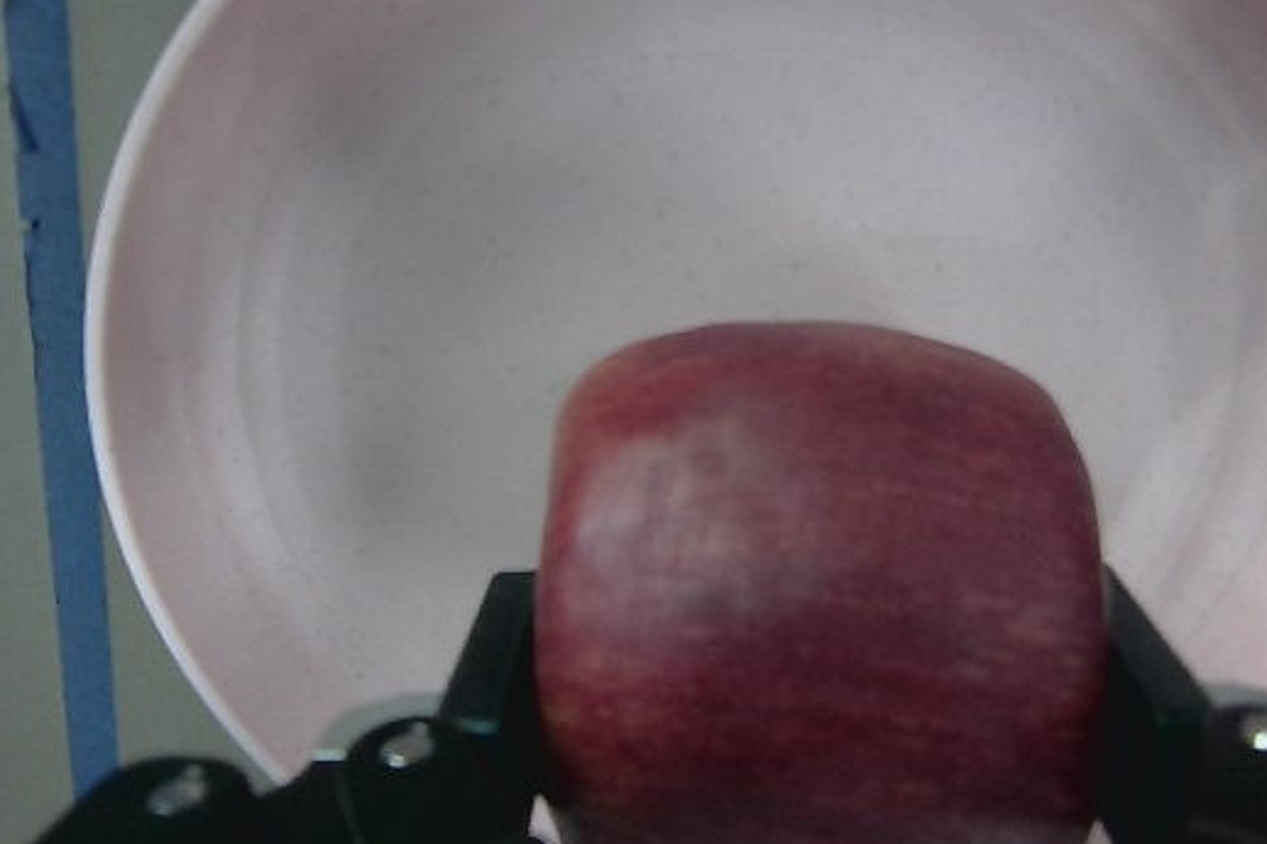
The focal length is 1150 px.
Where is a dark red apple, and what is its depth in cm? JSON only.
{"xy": [820, 612], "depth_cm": 11.3}
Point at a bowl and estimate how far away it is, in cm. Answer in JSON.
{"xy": [982, 57], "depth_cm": 15.6}
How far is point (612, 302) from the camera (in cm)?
17.5
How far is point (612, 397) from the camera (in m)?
0.129
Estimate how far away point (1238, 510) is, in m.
0.182
